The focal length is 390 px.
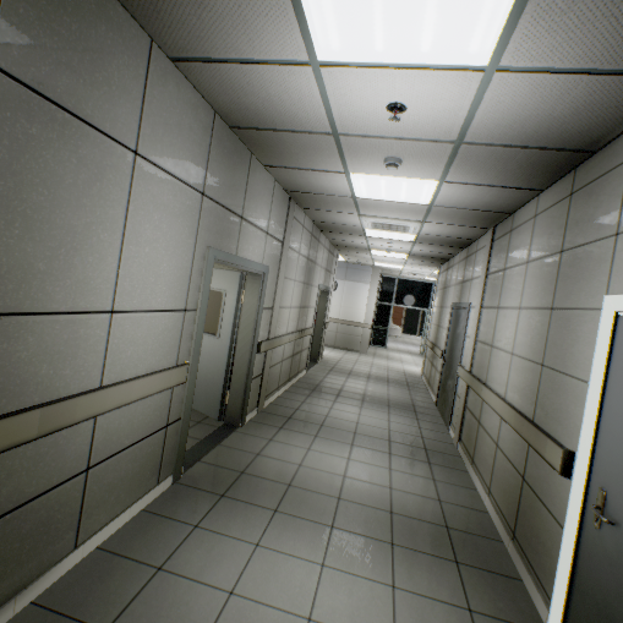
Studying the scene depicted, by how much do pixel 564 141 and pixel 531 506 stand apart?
2.79 metres

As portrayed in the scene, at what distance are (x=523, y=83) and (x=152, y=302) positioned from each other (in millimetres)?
2745

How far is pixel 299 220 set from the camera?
6.58 m

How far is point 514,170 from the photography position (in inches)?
139

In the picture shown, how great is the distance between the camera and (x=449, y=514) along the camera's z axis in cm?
391

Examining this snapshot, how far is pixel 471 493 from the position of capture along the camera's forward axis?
176 inches

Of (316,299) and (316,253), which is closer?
(316,253)

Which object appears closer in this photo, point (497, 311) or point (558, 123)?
point (558, 123)

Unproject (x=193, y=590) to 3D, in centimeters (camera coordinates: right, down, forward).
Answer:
(-73, 171, 244)

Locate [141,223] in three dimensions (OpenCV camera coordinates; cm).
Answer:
(-113, -59, 255)

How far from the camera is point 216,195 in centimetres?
351

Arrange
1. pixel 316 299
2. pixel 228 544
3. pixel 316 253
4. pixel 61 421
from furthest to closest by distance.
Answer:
pixel 316 299 > pixel 316 253 > pixel 228 544 > pixel 61 421

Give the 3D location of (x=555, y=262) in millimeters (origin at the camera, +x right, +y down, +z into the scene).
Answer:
(2111, -431, 3453)

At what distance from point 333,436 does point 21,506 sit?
4019 millimetres

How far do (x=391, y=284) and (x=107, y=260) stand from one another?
16.3m

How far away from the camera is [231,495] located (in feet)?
11.7

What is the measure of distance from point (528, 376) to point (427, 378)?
6.97 meters

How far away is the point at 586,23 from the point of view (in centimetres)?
174

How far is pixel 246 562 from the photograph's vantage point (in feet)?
9.06

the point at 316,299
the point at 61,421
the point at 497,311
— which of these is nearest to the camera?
the point at 61,421

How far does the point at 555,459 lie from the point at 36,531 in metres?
3.28

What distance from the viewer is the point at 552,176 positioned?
11.7ft

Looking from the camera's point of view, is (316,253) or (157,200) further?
(316,253)
